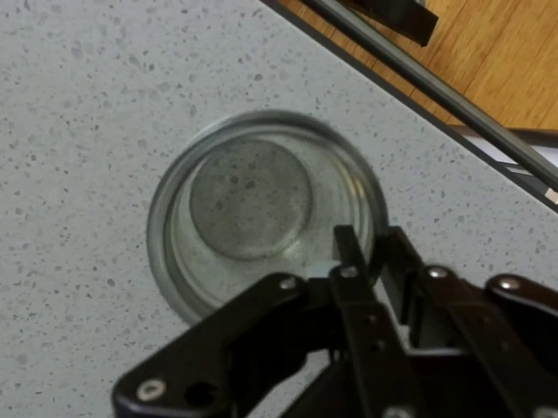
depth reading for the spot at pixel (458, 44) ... 1.141 m
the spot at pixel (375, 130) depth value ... 0.224 m
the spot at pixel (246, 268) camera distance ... 0.222 m
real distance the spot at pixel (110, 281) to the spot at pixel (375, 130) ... 0.155 m
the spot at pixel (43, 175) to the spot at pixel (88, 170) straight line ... 0.019 m
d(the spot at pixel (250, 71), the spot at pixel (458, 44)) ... 1.126 m
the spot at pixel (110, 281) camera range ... 0.213 m
